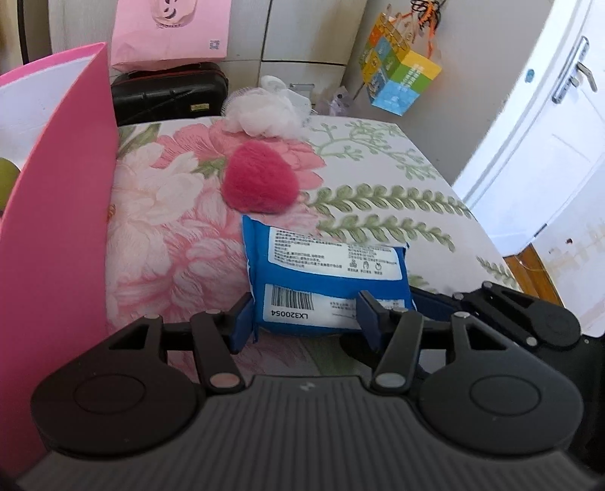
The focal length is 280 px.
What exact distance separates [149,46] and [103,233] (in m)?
0.635

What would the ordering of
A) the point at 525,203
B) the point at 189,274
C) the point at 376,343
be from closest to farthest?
the point at 376,343
the point at 189,274
the point at 525,203

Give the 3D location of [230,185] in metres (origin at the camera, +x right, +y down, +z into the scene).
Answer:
(-0.054, -0.034, 0.197)

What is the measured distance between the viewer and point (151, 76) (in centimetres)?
58.0

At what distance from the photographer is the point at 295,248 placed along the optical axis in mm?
168

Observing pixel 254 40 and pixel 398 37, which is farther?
pixel 254 40

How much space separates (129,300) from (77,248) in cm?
5.3

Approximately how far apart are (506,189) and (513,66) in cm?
41.7

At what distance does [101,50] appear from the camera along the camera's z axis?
0.456ft

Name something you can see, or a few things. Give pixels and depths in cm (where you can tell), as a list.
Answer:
- pink box (57, 227)
- blue wipes pack (329, 280): 16.2 cm
- fluffy pink ball (261, 181): 19.9 cm
- black case (170, 91): 58.2 cm
- white mesh puff (261, 113)

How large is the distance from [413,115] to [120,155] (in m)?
0.728

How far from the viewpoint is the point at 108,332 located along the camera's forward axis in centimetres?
13.3

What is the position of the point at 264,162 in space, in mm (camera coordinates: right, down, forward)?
(-30, -51, 202)

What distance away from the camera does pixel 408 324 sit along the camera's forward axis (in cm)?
9.1

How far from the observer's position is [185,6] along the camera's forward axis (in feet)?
1.613

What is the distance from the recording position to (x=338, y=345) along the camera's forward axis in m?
0.167

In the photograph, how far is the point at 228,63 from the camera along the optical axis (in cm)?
77.8

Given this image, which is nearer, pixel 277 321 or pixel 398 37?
pixel 277 321
